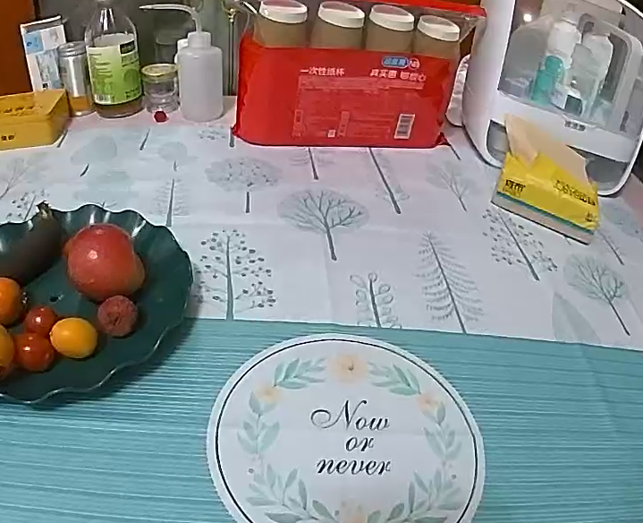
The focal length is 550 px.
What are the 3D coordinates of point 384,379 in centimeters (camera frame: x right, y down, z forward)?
(5.1, 9.0, 42.6)

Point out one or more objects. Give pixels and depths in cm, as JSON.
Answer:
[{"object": "lychee", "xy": [116, 315], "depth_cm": 40.1}, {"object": "red cup package", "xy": [342, 70], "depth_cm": 64.5}, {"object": "red apple", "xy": [104, 260], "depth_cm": 40.3}, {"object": "dark long fruit", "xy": [4, 261], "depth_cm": 43.3}, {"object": "white storage box", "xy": [559, 70], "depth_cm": 72.7}, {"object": "dark green scalloped plate", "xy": [162, 294], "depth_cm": 44.8}]

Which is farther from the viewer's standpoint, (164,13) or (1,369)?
(164,13)

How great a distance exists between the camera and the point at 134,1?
2.269 feet

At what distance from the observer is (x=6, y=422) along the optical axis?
0.341 meters

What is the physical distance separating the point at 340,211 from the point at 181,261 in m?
0.202

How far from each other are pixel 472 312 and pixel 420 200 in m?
0.187

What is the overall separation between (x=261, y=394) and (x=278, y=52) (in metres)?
0.403

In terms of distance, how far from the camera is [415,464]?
36.7cm

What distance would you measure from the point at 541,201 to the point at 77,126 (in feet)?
2.062

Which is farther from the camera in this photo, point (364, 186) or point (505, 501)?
point (364, 186)

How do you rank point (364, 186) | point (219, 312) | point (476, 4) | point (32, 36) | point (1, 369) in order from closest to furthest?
1. point (1, 369)
2. point (219, 312)
3. point (364, 186)
4. point (32, 36)
5. point (476, 4)

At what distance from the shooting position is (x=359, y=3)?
621 mm

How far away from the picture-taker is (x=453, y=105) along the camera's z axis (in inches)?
34.19

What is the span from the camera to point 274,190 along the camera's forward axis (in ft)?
2.047

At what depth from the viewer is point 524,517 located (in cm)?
34.4

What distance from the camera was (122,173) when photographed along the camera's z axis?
2.047ft

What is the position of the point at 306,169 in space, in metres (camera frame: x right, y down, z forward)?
(-0.016, -0.113, 0.671)
